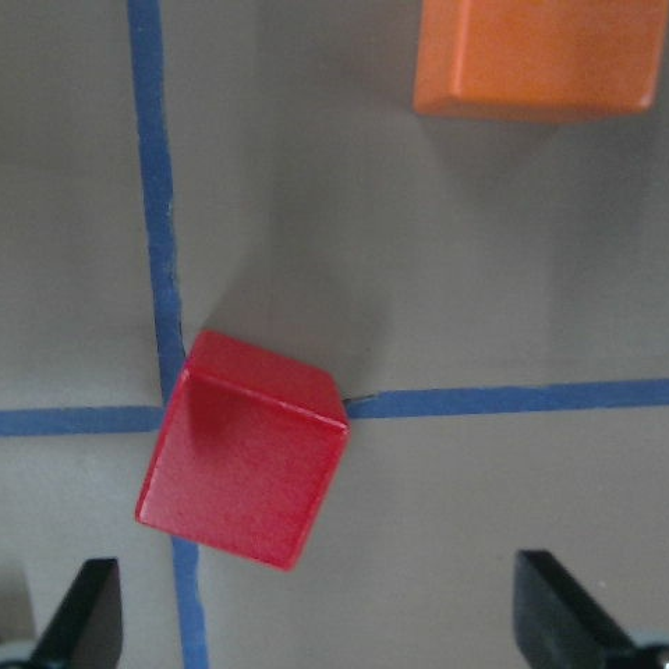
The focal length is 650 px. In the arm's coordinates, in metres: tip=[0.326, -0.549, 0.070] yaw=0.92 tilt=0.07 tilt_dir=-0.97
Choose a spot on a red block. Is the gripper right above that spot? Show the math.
Red block: pixel (254, 435)
Where the gripper would land: (308, 521)
Gap right in the picture ≈ -0.015 m
Gap up in the picture ≈ 0.026 m
Picture right, in the arm's axes = (cos(yaw), sin(yaw)) = (cos(0.92), sin(0.92)) = (0.606, 0.796)
Picture up, in the arm's axes = (-sin(yaw), cos(yaw)) = (-0.796, 0.606)
Move = gap right · picture right + gap up · picture up = -0.015 · (0.606, 0.796) + 0.026 · (-0.796, 0.606) = (-0.030, 0.004) m
New position = tip + move = (0.326, -0.549) + (-0.030, 0.004) = (0.296, -0.545) m
Distance to move = √((-0.030)² + 0.004²) = 0.030 m
Lined up (within 0.02 m)? 0.030 ≥ 0.02, so no
